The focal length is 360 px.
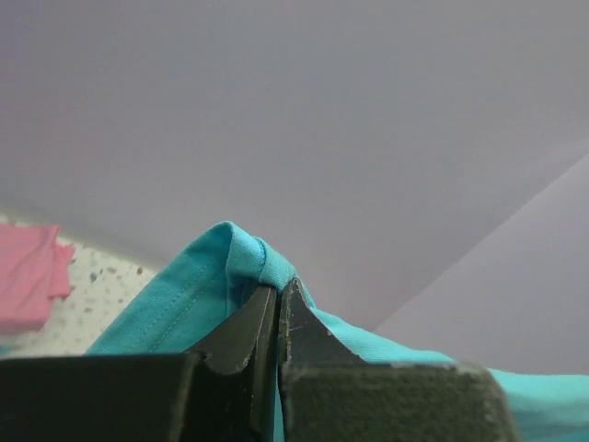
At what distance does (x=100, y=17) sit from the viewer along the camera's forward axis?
534 mm

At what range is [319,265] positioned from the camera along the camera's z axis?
0.947 m

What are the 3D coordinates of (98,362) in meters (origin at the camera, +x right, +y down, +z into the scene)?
(-0.019, 0.013, 0.033)

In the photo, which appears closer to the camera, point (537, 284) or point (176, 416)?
point (176, 416)

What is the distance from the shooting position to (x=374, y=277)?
1.018 m

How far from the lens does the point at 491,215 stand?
946mm

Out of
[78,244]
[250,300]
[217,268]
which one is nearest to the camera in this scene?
[250,300]

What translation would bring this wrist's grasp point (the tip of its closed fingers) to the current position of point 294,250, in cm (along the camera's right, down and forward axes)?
(-0.8, 4.0, 74.7)

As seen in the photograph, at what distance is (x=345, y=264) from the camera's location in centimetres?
96.3

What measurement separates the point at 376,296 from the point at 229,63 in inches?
30.16

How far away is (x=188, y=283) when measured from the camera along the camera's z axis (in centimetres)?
14.1

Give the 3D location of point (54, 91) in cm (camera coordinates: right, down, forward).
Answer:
(-40.4, -21.8, 58.3)

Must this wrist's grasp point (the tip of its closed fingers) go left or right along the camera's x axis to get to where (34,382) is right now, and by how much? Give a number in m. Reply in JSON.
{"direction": "left", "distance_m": 0.016}

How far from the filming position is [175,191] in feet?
2.412

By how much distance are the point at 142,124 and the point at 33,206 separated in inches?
11.31

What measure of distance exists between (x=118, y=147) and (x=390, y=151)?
1.776 ft

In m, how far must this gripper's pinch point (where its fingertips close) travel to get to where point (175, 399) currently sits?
0.117

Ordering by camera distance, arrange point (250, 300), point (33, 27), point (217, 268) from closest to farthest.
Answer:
point (250, 300) → point (217, 268) → point (33, 27)

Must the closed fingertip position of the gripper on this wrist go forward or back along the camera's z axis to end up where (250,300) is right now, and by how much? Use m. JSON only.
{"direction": "back", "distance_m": 0.036}

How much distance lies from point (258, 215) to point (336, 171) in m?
0.199

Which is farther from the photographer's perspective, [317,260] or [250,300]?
[317,260]

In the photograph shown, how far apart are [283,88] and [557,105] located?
1.960ft

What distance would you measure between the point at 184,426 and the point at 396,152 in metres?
0.786

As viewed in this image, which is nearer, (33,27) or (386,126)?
(33,27)

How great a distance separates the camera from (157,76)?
598 mm

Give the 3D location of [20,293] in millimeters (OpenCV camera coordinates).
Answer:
(-388, 96, 492)

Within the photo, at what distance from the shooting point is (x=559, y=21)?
651mm
